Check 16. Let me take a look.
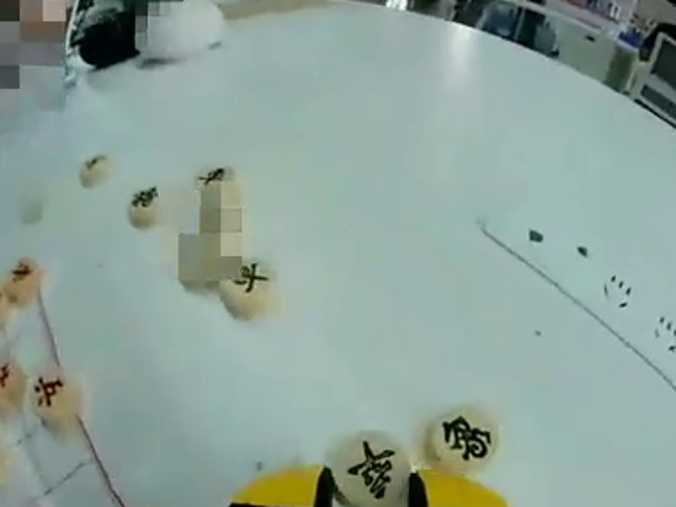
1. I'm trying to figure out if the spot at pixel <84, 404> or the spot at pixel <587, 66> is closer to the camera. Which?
Of the spot at pixel <84, 404> and the spot at pixel <587, 66>, the camera is closer to the spot at pixel <84, 404>.
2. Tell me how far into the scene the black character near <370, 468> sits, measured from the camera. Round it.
The black character near <370, 468> lies at roughly 0.11m from the camera.
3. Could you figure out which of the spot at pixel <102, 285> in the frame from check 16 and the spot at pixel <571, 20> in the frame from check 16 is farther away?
Of the spot at pixel <102, 285> in the frame from check 16 and the spot at pixel <571, 20> in the frame from check 16, the more remote from the camera is the spot at pixel <571, 20> in the frame from check 16.
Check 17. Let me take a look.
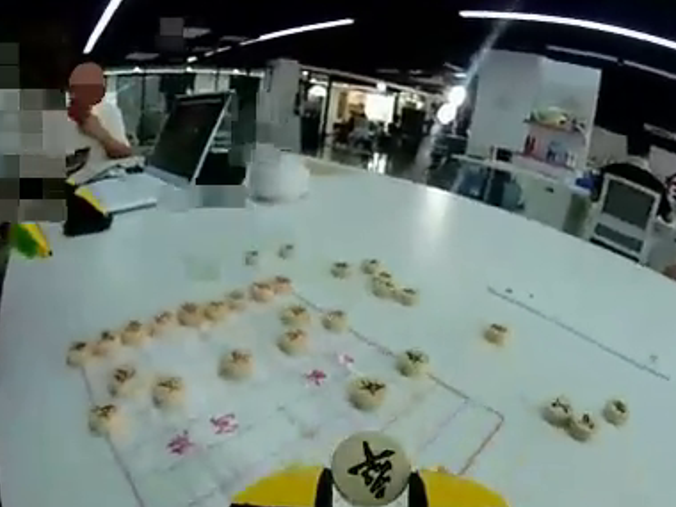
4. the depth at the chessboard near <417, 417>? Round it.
The image puts the chessboard near <417, 417> at a depth of 0.26m.
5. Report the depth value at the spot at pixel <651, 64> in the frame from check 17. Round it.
The spot at pixel <651, 64> in the frame from check 17 has a depth from the camera of 3.03m.
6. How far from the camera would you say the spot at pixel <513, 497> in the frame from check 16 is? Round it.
Looking through the camera, the spot at pixel <513, 497> in the frame from check 16 is about 0.10m away.
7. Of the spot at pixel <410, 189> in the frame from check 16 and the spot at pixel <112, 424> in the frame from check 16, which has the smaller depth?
Of the spot at pixel <410, 189> in the frame from check 16 and the spot at pixel <112, 424> in the frame from check 16, nearest the camera position is the spot at pixel <112, 424> in the frame from check 16.
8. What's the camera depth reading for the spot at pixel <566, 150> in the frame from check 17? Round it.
Measured from the camera, the spot at pixel <566, 150> in the frame from check 17 is 3.21m away.
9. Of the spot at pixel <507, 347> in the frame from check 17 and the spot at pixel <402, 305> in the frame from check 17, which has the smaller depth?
From the camera's viewpoint, the closer of the spot at pixel <507, 347> in the frame from check 17 and the spot at pixel <402, 305> in the frame from check 17 is the spot at pixel <507, 347> in the frame from check 17.
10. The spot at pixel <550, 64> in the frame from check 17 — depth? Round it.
Along the camera's viewing axis, the spot at pixel <550, 64> in the frame from check 17 is 3.37m out.
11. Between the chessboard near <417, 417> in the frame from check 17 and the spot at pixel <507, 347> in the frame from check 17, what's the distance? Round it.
The distance from the chessboard near <417, 417> in the frame from check 17 to the spot at pixel <507, 347> in the frame from check 17 is 0.16m.
